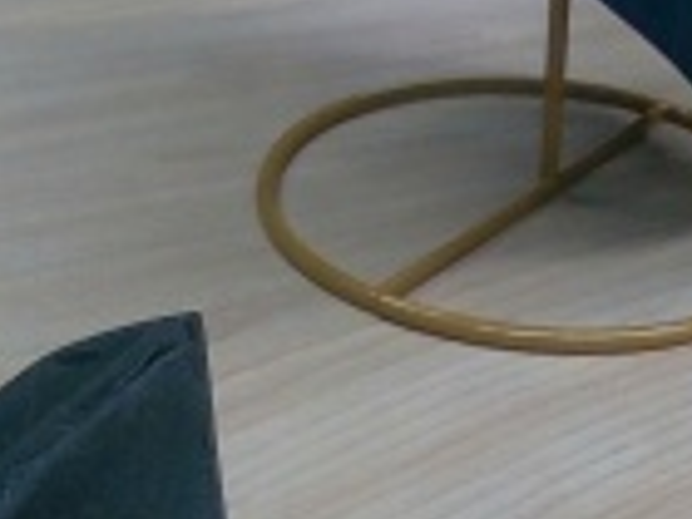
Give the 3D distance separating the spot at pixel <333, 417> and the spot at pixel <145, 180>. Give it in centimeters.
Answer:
11.9 cm
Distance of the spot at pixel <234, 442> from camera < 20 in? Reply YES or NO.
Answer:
YES
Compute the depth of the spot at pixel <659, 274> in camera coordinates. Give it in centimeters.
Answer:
26.9 cm
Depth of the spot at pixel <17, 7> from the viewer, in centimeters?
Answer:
44.2 cm
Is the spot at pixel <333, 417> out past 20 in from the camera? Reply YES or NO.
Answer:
NO
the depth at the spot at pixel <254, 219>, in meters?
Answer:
0.299 m
